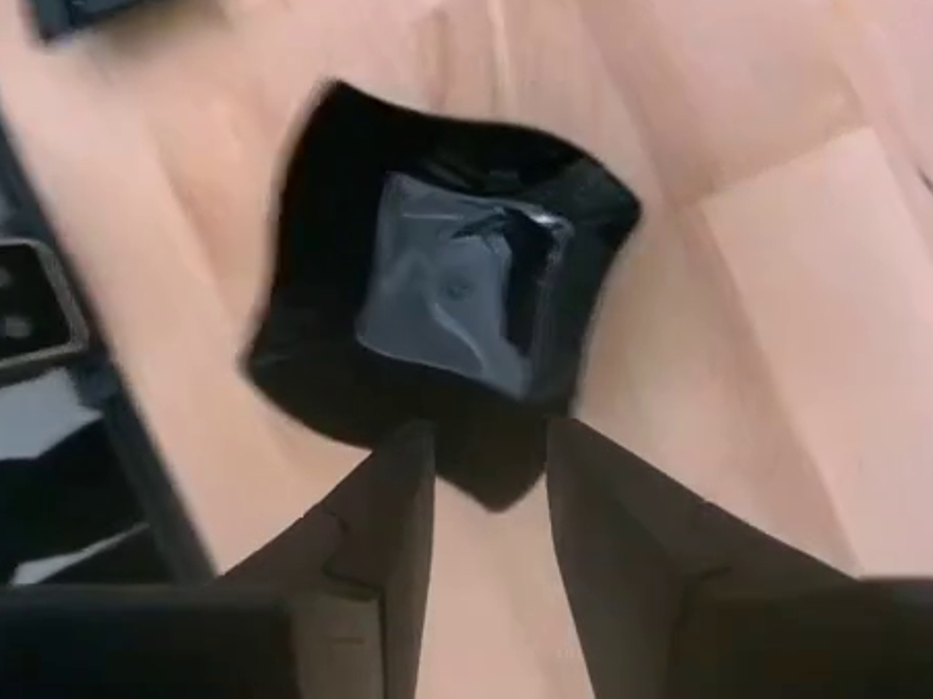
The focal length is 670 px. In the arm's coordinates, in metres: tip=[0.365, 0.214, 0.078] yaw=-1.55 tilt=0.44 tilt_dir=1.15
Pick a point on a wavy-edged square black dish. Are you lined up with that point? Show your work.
Wavy-edged square black dish: pixel (446, 285)
Going straight down, the gripper lands at: (564, 375)
Gap right in the picture ≈ -0.028 m
Gap up in the picture ≈ 0.021 m
Picture right, in the arm's axes = (cos(yaw), sin(yaw)) = (cos(-1.55), sin(-1.55)) = (0.021, -1.000)
Picture up, in the arm's axes = (-sin(yaw), cos(yaw)) = (1.000, 0.021)
Move = gap right * picture right + gap up * picture up = -0.028 * (0.021, -1.000) + 0.021 * (1.000, 0.021) = (0.020, 0.028) m
Goal = tip + move = (0.365, 0.214) + (0.020, 0.028) = (0.385, 0.242) m
Length of the move = sqrt(0.020^2 + 0.028^2) = 0.034 m
Lined up (within 0.02 m)? 0.034 >= 0.02, so no
